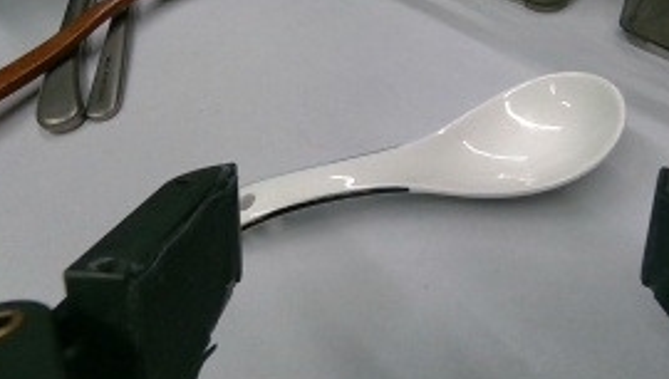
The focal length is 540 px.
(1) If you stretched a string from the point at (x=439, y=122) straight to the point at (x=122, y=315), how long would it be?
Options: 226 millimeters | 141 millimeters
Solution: 141 millimeters
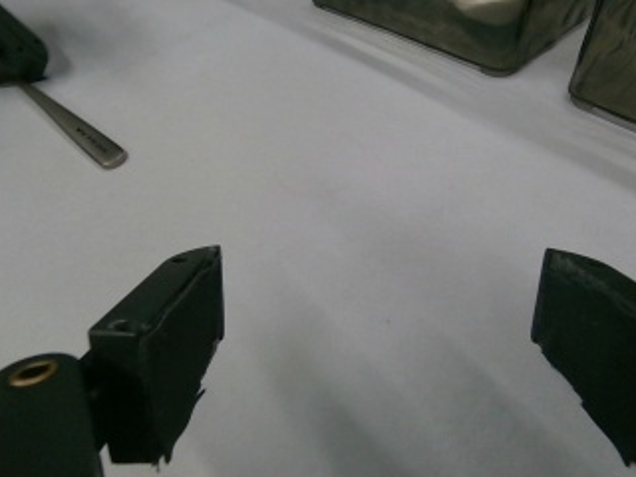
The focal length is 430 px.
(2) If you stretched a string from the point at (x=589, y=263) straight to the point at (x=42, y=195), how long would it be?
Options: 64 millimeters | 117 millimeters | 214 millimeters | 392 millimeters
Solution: 214 millimeters
